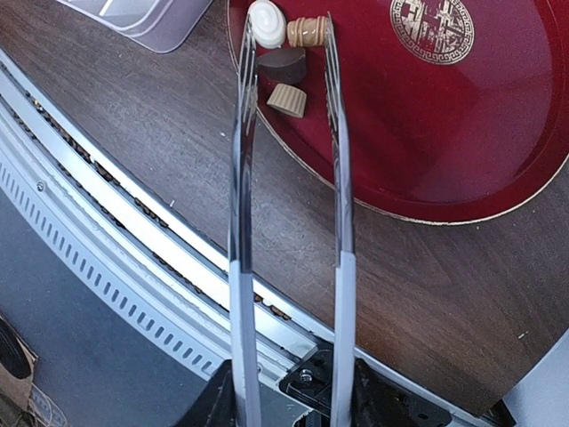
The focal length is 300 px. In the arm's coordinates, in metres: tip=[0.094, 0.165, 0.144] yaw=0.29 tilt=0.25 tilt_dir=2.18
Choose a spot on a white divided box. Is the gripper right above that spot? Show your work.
White divided box: pixel (158, 24)
Going straight down, the gripper lands at: (306, 250)
Error right in the picture ≈ -0.093 m
Error up in the picture ≈ 0.164 m
Picture right, in the arm's axes = (cos(yaw), sin(yaw)) = (cos(0.29), sin(0.29)) = (0.958, 0.286)
Picture up, in the arm's axes = (-sin(yaw), cos(yaw)) = (-0.286, 0.958)
Move = error right × picture right + error up × picture up = -0.093 × (0.958, 0.286) + 0.164 × (-0.286, 0.958) = (-0.136, 0.131) m
New position = tip + move = (0.094, 0.165) + (-0.136, 0.131) = (-0.042, 0.296) m
Length of the move = √((-0.136)² + 0.131²) = 0.189 m
Lined up (within 0.02 m)? 0.189 ≥ 0.02, so no
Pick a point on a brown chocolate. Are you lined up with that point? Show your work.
Brown chocolate: pixel (283, 66)
Going straight down, the gripper lands at: (306, 250)
Error right in the picture ≈ -0.012 m
Error up in the picture ≈ 0.128 m
Picture right, in the arm's axes = (cos(yaw), sin(yaw)) = (cos(0.29), sin(0.29)) = (0.958, 0.286)
Picture up, in the arm's axes = (-sin(yaw), cos(yaw)) = (-0.286, 0.958)
Move = error right × picture right + error up × picture up = -0.012 × (0.958, 0.286) + 0.128 × (-0.286, 0.958) = (-0.048, 0.119) m
New position = tip + move = (0.094, 0.165) + (-0.048, 0.119) = (0.046, 0.284) m
Length of the move = √((-0.048)² + 0.119²) = 0.128 m
Lined up (within 0.02 m)? 0.128 ≥ 0.02, so no
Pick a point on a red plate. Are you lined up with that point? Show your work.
Red plate: pixel (457, 100)
Going straight down, the gripper lands at: (306, 250)
Error right in the picture ≈ 0.115 m
Error up in the picture ≈ 0.116 m
Picture right, in the arm's axes = (cos(yaw), sin(yaw)) = (cos(0.29), sin(0.29)) = (0.958, 0.286)
Picture up, in the arm's axes = (-sin(yaw), cos(yaw)) = (-0.286, 0.958)
Move = error right × picture right + error up × picture up = 0.115 × (0.958, 0.286) + 0.116 × (-0.286, 0.958) = (0.077, 0.144) m
New position = tip + move = (0.094, 0.165) + (0.077, 0.144) = (0.171, 0.309) m
Length of the move = √(0.077² + 0.144²) = 0.163 m
Lined up (within 0.02 m)? 0.163 ≥ 0.02, so no
